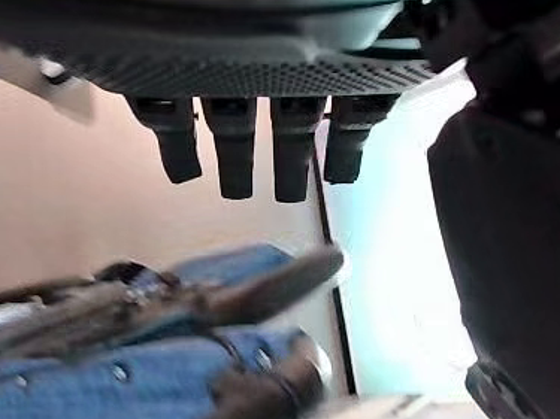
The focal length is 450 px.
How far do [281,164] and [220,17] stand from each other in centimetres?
11.1

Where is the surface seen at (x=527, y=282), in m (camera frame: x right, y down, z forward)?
(0.035, 0.010, 0.063)

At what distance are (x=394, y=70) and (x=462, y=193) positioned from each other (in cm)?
2.5

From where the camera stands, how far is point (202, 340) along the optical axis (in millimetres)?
299

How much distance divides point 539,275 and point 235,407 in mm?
147

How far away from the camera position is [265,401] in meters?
0.183

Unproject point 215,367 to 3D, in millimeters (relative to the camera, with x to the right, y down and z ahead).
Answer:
(-41, 101, 280)

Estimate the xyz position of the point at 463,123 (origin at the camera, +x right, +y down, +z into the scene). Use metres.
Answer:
(0.025, -0.012, 0.062)

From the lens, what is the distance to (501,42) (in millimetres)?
54

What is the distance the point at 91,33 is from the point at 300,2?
27mm

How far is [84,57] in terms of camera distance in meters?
0.067

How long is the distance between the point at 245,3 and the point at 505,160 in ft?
0.124

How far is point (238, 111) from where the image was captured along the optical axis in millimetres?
130

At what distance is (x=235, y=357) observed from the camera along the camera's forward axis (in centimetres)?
27.2

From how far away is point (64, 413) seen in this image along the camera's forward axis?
359 mm

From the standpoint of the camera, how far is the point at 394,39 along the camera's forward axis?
6.7 centimetres

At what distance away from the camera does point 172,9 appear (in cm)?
5.7
